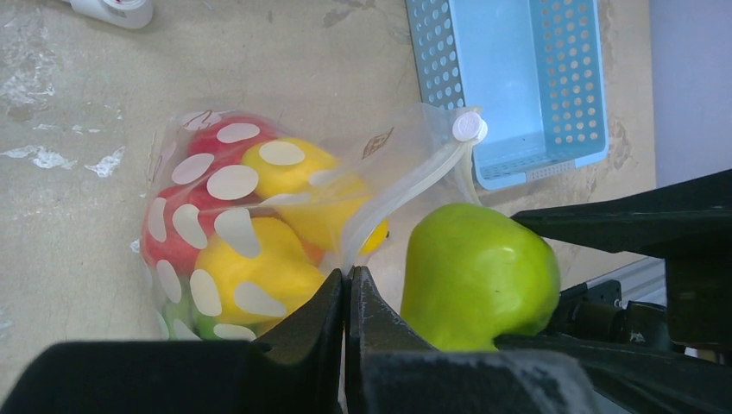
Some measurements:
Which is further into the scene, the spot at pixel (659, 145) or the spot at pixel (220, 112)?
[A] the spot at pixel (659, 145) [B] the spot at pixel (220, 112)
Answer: [A]
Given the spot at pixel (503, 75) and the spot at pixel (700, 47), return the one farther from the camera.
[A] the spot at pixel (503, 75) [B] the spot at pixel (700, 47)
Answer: [B]
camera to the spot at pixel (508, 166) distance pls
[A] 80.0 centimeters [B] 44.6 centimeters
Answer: [B]
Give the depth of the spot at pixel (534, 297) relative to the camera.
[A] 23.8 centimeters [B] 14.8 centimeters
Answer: [B]
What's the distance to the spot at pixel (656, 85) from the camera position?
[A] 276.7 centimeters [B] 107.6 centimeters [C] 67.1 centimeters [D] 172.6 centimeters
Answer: [C]
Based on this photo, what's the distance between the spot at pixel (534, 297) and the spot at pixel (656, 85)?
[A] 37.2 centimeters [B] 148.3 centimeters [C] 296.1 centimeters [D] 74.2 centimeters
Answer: [D]
